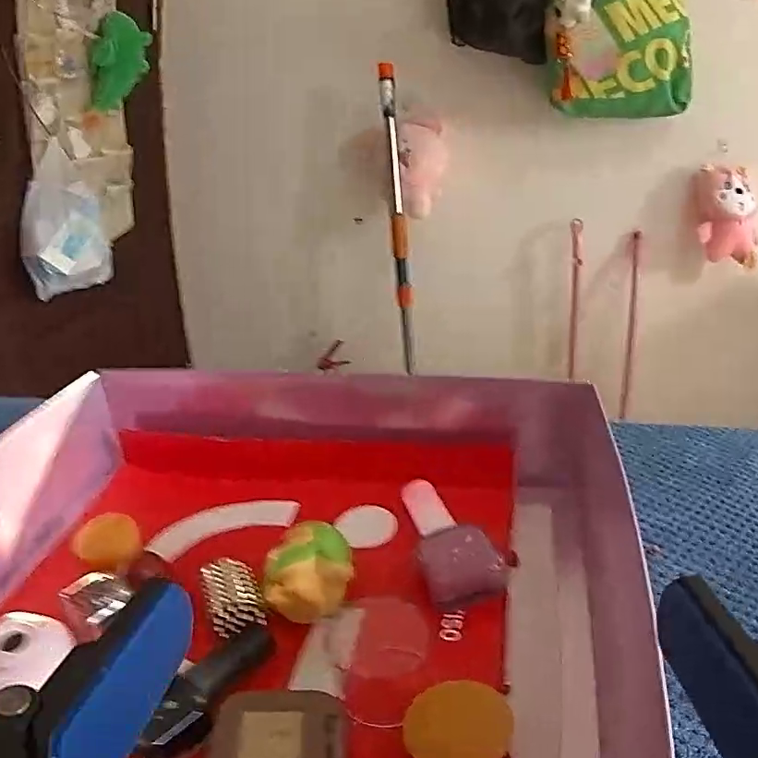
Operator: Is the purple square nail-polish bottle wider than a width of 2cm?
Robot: yes
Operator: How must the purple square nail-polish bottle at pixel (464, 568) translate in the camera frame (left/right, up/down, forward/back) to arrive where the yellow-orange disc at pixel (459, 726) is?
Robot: left 1cm, then down 4cm, then back 7cm
